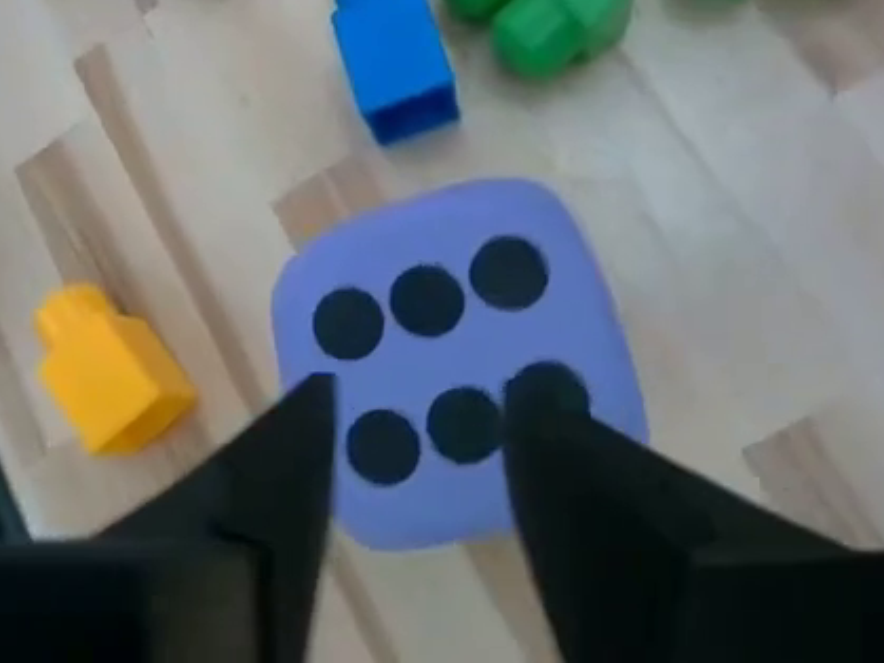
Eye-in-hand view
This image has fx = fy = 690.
To place a cup beside the purple die at (456, 355) on the side away from the yellow brick at (108, 368), should it go right or left of the purple die at (456, 355) in the image?
Right.
If this photo were mirrored top-to-bottom, would the purple die at (456, 355) appear on the left or right of the yellow brick at (108, 368)?
Right.
Rebuilding this photo as paper cutout layers, should the yellow brick at (108, 368) be placed behind the purple die at (456, 355)?
Yes.
Suppose the yellow brick at (108, 368) and the purple die at (456, 355) were shifted, keeping their distances from the camera, so it looked straight through both. Which would be at the back, the yellow brick at (108, 368) or the purple die at (456, 355)?
The yellow brick.
